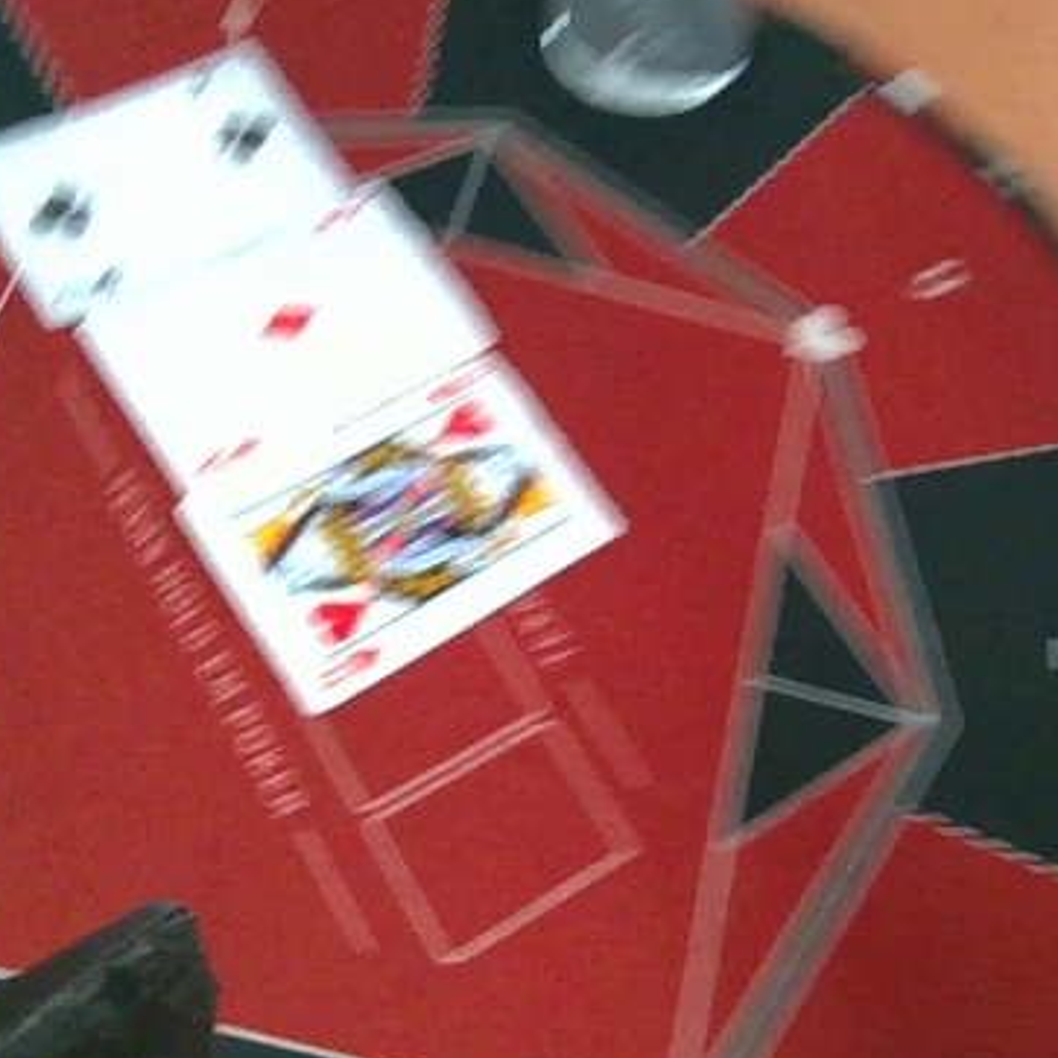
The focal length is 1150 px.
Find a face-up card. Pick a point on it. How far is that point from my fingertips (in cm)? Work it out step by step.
Where the fingertips would meet: at (677, 968), depth ≈ 9.6 cm
Face-up card: at (293, 337), depth ≈ 29.5 cm
Ahead = object depth - fingertip depth = 29.5 - 9.6 = 19.9 cm
Right of the fingertips ≈ -9.6 cm
Down from the fingertips ≈ -9.5 cm
Distance = √(ahead² + right² + down²) = √(19.9² + (-9.6)² + (-9.5)²) = 24.1 cm
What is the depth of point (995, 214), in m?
0.35
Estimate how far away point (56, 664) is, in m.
0.25
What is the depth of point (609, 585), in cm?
27.9
